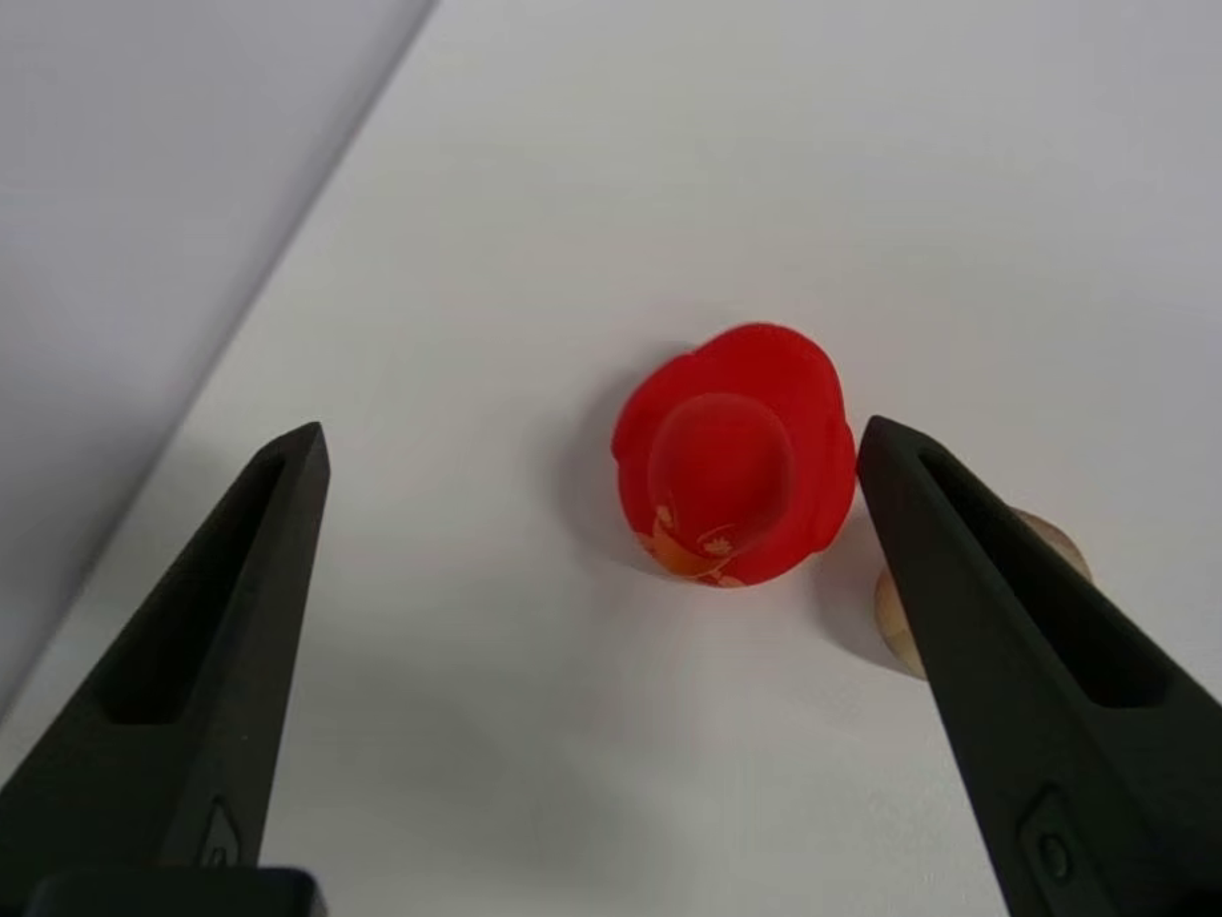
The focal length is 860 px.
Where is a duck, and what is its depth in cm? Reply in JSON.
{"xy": [734, 455], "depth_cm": 15.3}
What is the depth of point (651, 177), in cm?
21.7
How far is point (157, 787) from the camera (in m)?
0.070
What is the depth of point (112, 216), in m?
0.186
